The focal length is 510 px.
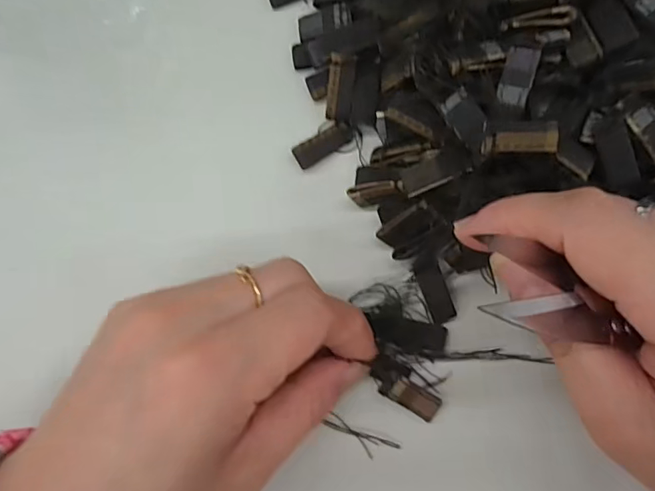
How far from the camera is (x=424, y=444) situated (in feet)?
0.599

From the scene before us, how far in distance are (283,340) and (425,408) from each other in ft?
0.220

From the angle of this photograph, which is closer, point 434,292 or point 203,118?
point 434,292

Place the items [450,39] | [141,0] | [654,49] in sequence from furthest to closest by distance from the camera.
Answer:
[141,0]
[450,39]
[654,49]

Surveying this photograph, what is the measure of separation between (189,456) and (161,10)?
175 mm

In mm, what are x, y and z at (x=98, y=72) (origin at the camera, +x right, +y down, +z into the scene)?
(-95, -73, 216)

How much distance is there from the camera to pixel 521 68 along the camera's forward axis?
0.157 metres

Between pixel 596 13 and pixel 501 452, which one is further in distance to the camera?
pixel 501 452

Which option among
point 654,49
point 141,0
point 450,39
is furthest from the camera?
point 141,0

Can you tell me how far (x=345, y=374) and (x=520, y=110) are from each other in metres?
0.104

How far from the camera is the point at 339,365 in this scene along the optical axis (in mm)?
170

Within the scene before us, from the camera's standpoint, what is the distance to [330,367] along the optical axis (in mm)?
169

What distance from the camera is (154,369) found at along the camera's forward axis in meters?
0.131

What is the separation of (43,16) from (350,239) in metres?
0.161

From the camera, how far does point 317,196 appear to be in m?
0.201

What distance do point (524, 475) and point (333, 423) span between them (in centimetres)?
7.0

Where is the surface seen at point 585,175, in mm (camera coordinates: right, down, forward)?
(85, -23, 163)

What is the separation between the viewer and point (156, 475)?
127mm

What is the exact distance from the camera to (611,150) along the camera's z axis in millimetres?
160

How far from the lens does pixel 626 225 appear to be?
0.112 metres

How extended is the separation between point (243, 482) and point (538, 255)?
105 millimetres

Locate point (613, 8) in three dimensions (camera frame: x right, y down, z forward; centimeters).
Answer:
(9.0, -7.5, 15.5)

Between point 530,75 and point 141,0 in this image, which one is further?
point 141,0
